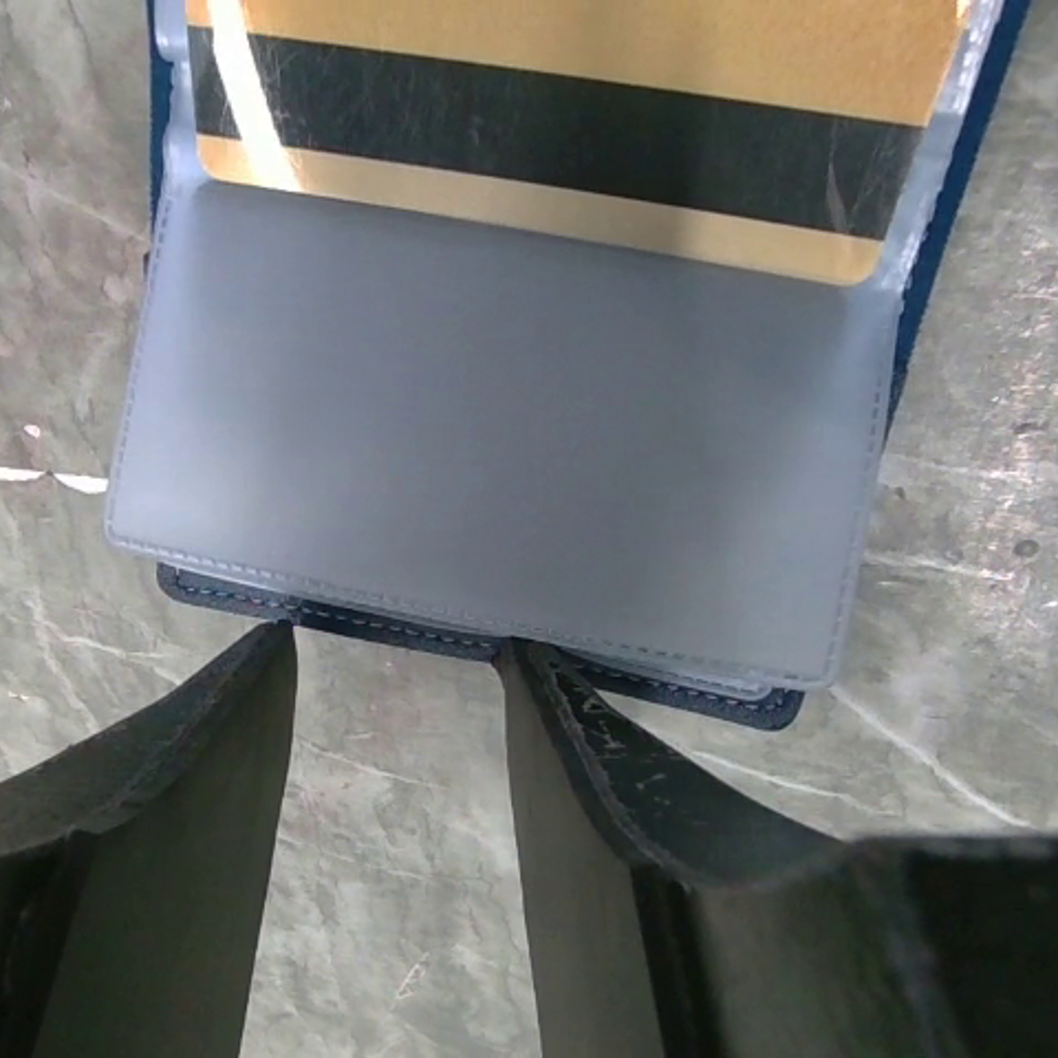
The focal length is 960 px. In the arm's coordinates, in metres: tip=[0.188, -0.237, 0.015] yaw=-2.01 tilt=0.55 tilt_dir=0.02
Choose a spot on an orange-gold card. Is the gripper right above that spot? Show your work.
Orange-gold card: pixel (671, 126)
Spot straight below the gripper: (399, 646)
Error right in the image ≈ 0.034 m
Error up in the image ≈ 0.075 m
Image right, in the arm's axes = (cos(yaw), sin(yaw)) = (cos(-2.01), sin(-2.01)) = (-0.425, -0.905)
Image up, in the arm's axes = (-sin(yaw), cos(yaw)) = (0.905, -0.425)
Move = error right × image right + error up × image up = 0.034 × (-0.425, -0.905) + 0.075 × (0.905, -0.425) = (0.053, -0.063) m
Target = tip + move = (0.188, -0.237) + (0.053, -0.063) = (0.241, -0.300) m
Distance to move = √(0.053² + (-0.063)²) = 0.082 m
Lined up (within 0.02 m)? 0.082 ≥ 0.02, so no
